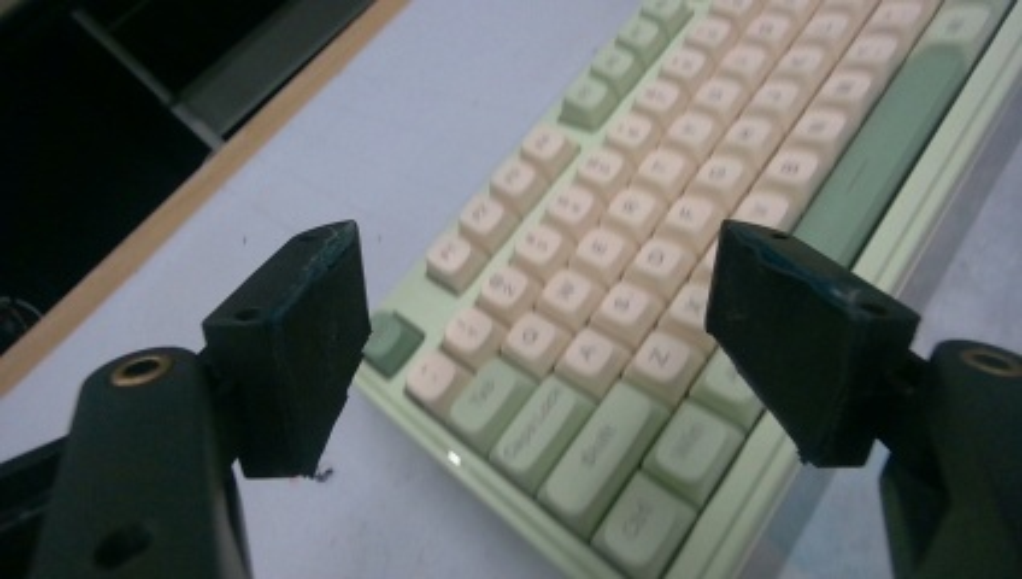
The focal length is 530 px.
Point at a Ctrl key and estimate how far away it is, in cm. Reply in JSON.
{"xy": [647, 524], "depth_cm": 12.6}
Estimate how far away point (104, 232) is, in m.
1.42
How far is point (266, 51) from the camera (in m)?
1.50
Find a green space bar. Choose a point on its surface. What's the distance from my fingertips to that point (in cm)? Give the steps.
Where the fingertips would meet: at (534, 267), depth ≈ 10.8 cm
Green space bar: at (880, 153), depth ≈ 15.6 cm
Forward = object depth - fingertip depth = 15.6 - 10.8 = 4.8 cm
Right of the fingertips ≈ 10.6 cm
Down from the fingertips ≈ -3.7 cm
Total distance = √(forward² + right² + down²) = √(4.8² + 10.6² + (-3.7)²) = 12.2 cm
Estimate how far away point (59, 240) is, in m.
1.37
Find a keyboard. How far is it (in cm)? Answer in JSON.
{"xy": [794, 114], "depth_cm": 17.8}
